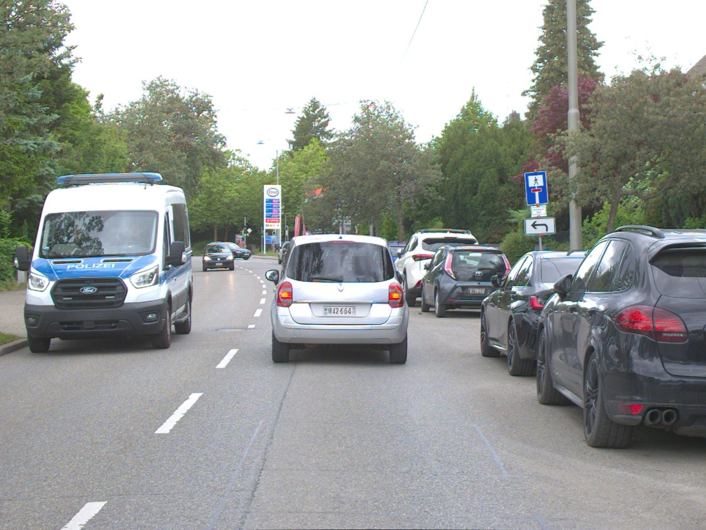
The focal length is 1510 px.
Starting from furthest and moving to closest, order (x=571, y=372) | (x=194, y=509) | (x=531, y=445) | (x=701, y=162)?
1. (x=701, y=162)
2. (x=571, y=372)
3. (x=531, y=445)
4. (x=194, y=509)

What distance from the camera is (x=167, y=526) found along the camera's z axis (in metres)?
8.10

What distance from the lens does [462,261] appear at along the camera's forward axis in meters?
30.1

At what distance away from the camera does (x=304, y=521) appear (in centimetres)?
810

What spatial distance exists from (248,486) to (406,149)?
57.3 metres

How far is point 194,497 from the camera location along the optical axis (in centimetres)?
897

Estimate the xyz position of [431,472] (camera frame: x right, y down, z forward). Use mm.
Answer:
(513, 1348, 9906)

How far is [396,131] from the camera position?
65681mm

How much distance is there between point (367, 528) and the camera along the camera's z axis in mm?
8010

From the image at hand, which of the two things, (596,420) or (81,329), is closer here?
(596,420)

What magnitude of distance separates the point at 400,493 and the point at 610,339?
253cm

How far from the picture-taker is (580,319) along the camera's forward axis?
41.5ft

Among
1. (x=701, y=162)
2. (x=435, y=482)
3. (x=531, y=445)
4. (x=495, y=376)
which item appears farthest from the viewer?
(x=701, y=162)

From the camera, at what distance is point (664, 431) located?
10.6 metres

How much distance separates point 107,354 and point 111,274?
131 cm

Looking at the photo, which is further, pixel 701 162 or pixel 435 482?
pixel 701 162

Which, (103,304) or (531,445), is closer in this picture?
(531,445)

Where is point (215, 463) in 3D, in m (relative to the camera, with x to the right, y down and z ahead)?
(-0.93, 1.33, 10.22)

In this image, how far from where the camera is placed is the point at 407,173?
6685 centimetres

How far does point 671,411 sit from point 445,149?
186ft

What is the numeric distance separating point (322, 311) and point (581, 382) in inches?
217

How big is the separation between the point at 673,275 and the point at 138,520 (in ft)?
14.5

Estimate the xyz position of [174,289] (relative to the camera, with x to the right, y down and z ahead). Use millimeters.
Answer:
(-2547, 353, 21653)
